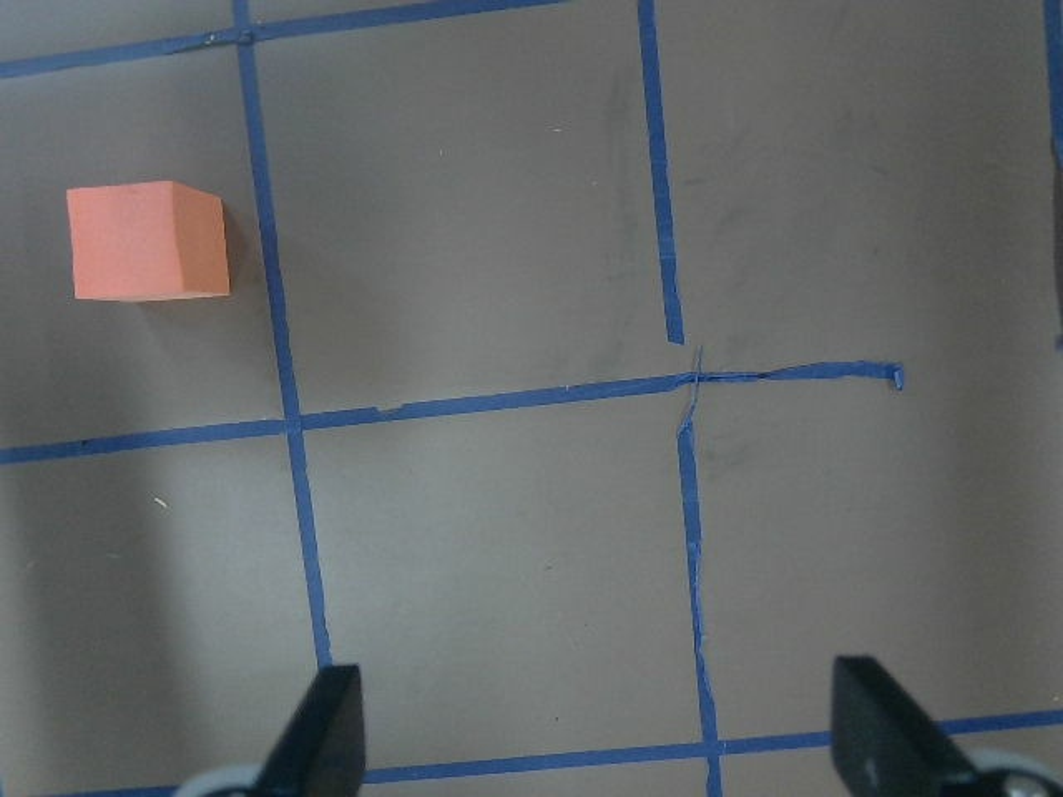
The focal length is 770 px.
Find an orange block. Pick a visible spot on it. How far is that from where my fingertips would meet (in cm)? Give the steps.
Where the fingertips would meet: at (592, 678), depth ≈ 16.0 cm
Orange block: at (150, 239), depth ≈ 42.0 cm
Ahead = object depth − fingertip depth = 42.0 − 16.0 = 26.0 cm
Right of the fingertips ≈ -22.1 cm
Down from the fingertips ≈ -14.6 cm
Distance = √(ahead² + right² + down²) = √(26.0² + (-22.1)² + (-14.6)²) = 37.1 cm
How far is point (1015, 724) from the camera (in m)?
0.492
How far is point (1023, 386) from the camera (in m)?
0.470
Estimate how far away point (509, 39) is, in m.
0.459
